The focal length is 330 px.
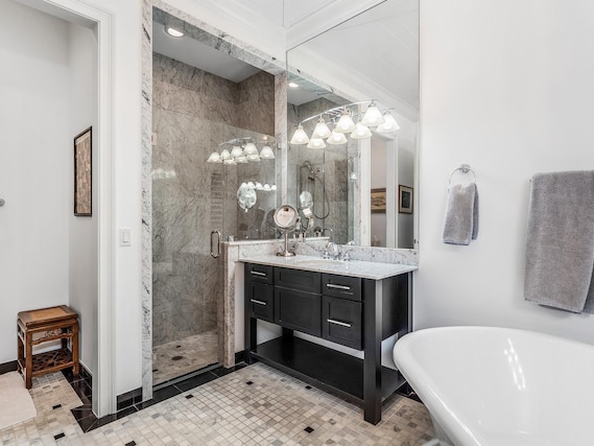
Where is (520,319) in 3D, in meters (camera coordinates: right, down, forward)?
(1.25, 0.54, 1.88)

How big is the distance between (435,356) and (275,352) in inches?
54.7

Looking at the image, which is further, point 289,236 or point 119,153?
point 289,236

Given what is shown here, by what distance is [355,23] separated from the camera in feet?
8.54

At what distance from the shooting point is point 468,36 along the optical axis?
2.04m

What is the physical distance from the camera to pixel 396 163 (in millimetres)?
2404

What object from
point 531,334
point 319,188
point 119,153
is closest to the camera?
point 531,334

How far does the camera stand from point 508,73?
74.7 inches

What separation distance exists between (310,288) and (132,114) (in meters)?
1.61

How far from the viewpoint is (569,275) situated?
166 centimetres

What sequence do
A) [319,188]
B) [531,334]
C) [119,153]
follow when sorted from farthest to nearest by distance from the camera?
[319,188], [119,153], [531,334]

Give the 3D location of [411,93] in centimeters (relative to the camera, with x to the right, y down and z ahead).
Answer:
(79, -89, 228)

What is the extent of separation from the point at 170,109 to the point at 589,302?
3289mm

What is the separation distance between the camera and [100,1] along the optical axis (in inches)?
74.5

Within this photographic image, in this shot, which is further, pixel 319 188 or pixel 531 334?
pixel 319 188

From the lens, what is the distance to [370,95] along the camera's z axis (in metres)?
2.54

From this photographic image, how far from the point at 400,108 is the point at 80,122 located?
7.73 ft

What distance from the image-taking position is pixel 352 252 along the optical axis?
104 inches

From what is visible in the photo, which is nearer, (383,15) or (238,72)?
(383,15)

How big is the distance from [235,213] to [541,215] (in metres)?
2.27

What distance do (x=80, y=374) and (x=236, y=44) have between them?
2854 mm

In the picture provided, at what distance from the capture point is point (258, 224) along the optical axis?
10.1ft

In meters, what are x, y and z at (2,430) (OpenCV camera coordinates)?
(-1.64, 1.16, 1.76)
